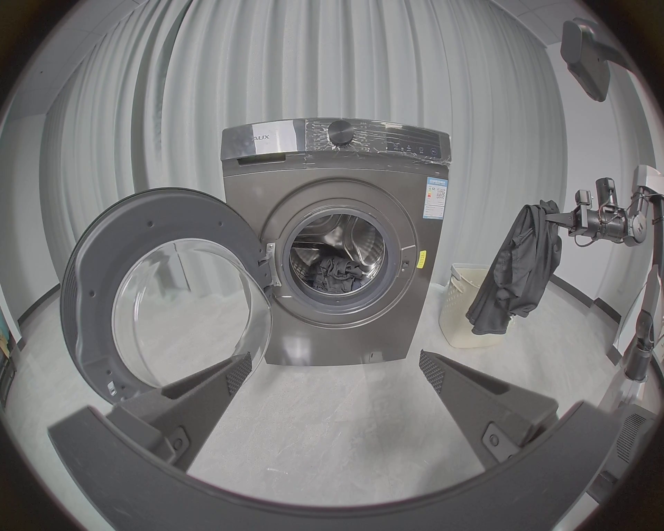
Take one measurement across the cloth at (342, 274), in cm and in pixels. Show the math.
Physical size ≈ 20.8 cm
Endpoints: (311, 274), (362, 274)
Apparent size = 362 - 311 = 51 px
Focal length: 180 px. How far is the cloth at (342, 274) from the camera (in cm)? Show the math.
Distance from the camera = focal length * physical size / apparent size = 180 * 20.8 / 51 = 73.4 cm
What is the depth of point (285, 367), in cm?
68.3
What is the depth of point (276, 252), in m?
0.485
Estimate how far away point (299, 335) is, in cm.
60.2
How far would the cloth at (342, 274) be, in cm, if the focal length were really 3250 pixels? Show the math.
Distance from the camera = focal length * physical size / apparent size = 3250 * 20.8 / 51 = 1325.5 cm
